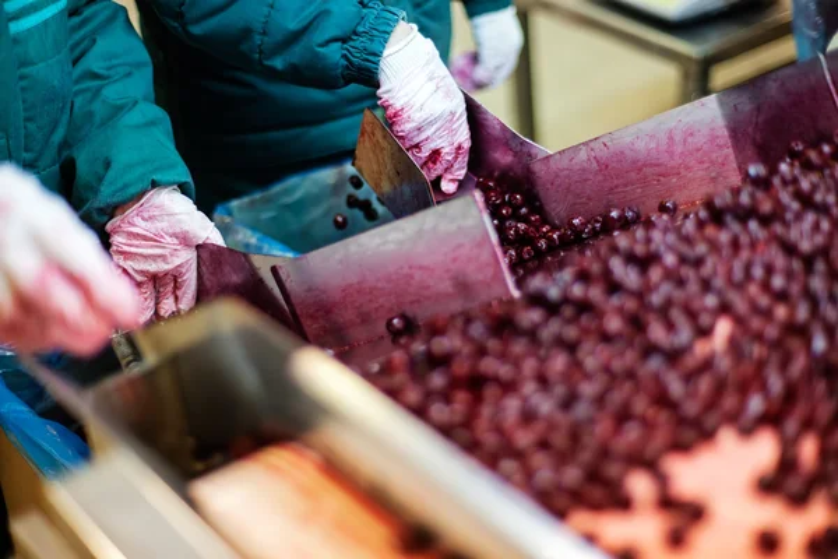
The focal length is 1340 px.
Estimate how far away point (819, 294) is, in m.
0.95
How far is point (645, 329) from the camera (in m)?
0.94
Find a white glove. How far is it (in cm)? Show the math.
Location: (425, 106)
Edges: (397, 27), (454, 192)
Span in pixels = √((454 - 397)² + (192 - 27)²) = 175 px
Actual span ≈ 17.0 cm
Distance = focal length × actual span / span in pixels = 1340 × 17.0 / 175 = 130.2 cm
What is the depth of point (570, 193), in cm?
120.7
